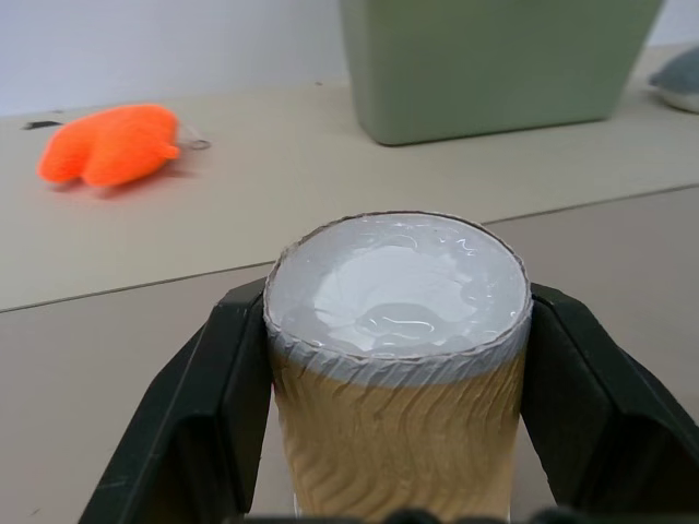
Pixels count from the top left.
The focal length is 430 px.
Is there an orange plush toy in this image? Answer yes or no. yes
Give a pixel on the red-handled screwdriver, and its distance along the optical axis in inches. red-handled screwdriver not found
